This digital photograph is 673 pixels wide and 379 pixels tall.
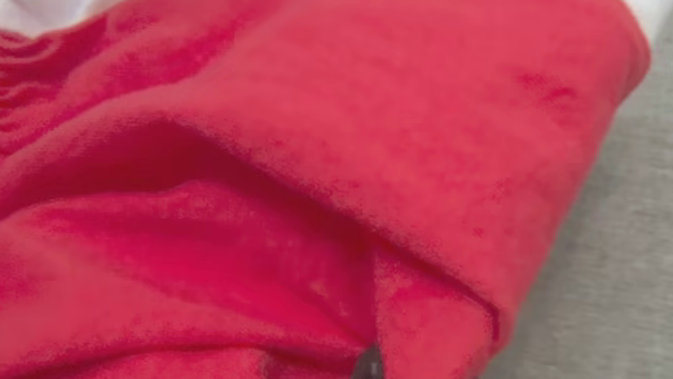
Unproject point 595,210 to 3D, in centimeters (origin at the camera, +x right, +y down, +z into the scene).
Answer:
(5.3, 0.4, 13.0)

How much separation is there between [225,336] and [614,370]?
0.069 meters

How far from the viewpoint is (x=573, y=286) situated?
118 millimetres

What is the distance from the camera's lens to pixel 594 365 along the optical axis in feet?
0.346

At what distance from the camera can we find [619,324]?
0.110 m

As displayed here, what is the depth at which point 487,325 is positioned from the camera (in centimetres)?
9.3

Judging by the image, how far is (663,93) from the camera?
0.494 feet

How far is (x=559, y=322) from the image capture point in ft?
0.370

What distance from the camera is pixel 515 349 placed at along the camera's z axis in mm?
111

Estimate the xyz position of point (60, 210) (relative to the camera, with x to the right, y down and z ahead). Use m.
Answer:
(-0.057, 0.005, 0.138)

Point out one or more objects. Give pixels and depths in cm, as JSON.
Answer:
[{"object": "red garment", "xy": [155, 212], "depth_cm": 12.8}]

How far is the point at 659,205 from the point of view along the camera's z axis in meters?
0.127
